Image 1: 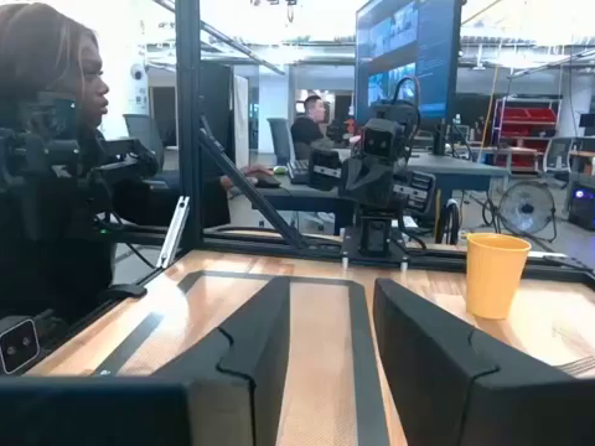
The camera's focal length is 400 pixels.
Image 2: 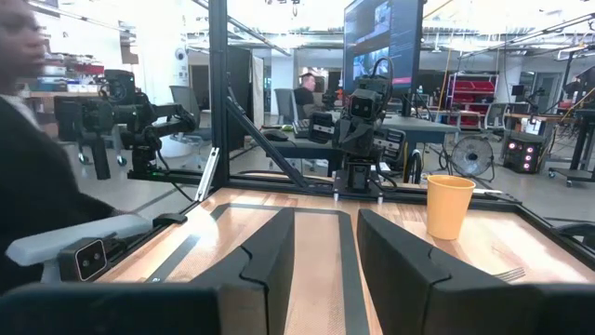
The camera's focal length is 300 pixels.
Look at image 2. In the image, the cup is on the right.
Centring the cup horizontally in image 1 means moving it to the left.
